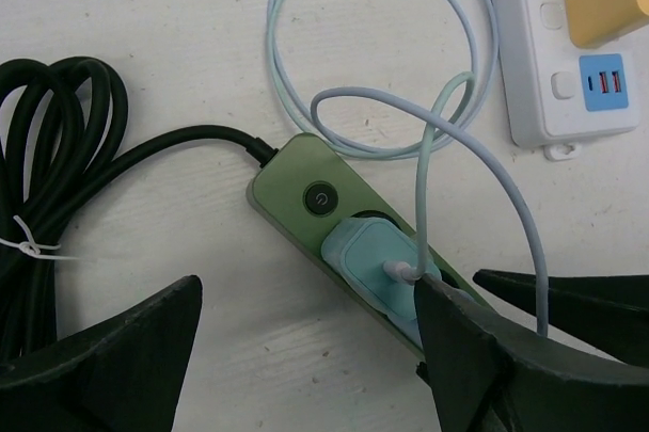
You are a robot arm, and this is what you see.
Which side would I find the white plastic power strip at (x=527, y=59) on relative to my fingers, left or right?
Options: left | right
right
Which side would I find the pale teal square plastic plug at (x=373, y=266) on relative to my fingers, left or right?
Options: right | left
right
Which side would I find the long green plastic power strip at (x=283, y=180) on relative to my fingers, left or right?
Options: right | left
left
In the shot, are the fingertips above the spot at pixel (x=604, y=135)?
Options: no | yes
no
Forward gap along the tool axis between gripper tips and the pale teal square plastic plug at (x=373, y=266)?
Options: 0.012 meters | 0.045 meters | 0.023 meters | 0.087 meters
0.012 meters
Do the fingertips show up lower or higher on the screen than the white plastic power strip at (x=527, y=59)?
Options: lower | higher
lower
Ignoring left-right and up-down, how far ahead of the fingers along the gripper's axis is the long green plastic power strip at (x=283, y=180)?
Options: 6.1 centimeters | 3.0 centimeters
6.1 centimeters
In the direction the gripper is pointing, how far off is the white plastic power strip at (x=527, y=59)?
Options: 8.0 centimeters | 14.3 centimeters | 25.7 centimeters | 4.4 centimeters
14.3 centimeters
